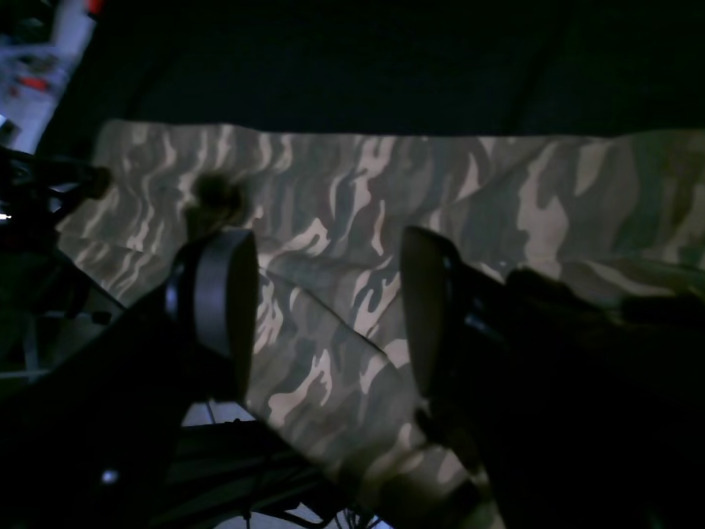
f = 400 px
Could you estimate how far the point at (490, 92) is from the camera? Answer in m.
Around 0.27 m
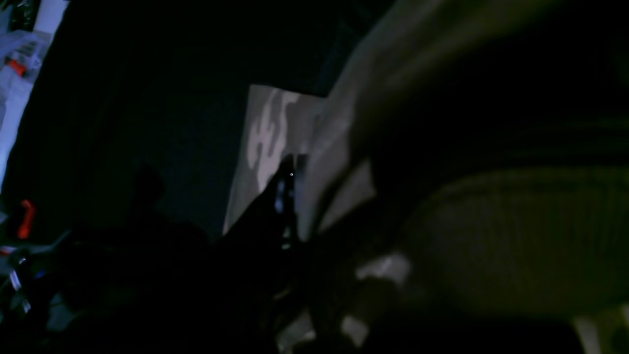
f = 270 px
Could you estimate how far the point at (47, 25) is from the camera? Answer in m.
Around 0.50 m
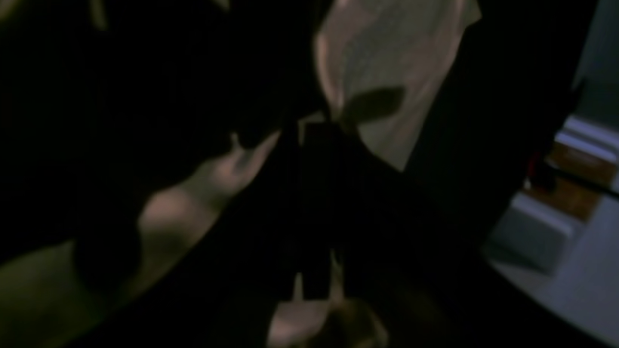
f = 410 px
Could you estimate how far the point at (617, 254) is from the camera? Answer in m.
Around 1.41 m
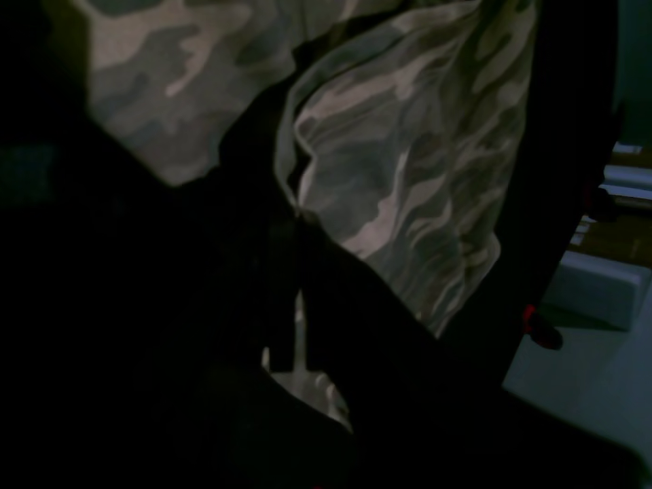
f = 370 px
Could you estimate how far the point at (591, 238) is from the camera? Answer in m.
Around 1.47 m
